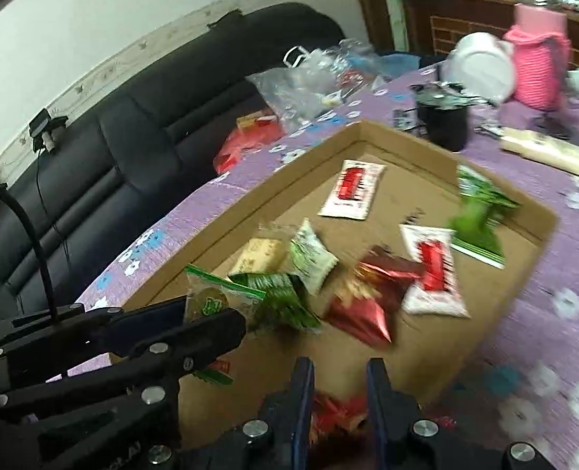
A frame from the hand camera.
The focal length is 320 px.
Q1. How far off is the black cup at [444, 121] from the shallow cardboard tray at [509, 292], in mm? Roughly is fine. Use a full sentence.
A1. The estimated distance from the black cup at [444, 121] to the shallow cardboard tray at [509, 292] is 180 millimetres.

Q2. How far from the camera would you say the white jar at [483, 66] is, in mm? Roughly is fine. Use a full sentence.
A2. In camera coordinates, the white jar at [483, 66] has a depth of 300 millimetres.

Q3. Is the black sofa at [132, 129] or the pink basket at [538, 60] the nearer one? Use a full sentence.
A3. Between the black sofa at [132, 129] and the pink basket at [538, 60], the lens is nearest to the pink basket.

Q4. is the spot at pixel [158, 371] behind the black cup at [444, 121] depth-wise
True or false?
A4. false

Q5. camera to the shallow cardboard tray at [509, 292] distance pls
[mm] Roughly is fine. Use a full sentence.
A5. The shallow cardboard tray at [509, 292] appears at a camera distance of 171 millimetres.

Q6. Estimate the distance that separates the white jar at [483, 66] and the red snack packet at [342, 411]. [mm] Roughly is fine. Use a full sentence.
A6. The direct distance between the white jar at [483, 66] and the red snack packet at [342, 411] works out to 395 millimetres.

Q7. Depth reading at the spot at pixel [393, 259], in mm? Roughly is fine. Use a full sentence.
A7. The spot at pixel [393, 259] appears at a camera distance of 190 millimetres.

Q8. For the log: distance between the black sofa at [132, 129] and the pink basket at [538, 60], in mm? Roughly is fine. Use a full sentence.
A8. Going straight from the black sofa at [132, 129] to the pink basket at [538, 60] covers 1083 millimetres.

